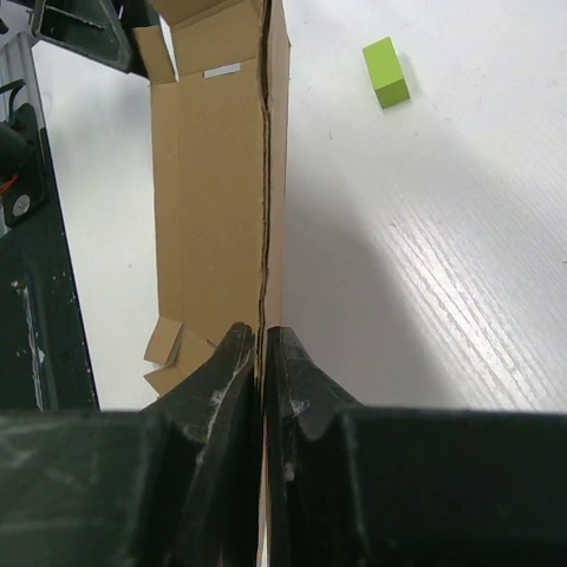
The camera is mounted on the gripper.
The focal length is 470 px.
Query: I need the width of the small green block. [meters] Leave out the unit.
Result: 0.025
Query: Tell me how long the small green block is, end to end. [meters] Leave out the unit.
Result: 0.055
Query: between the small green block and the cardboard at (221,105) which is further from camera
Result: small green block
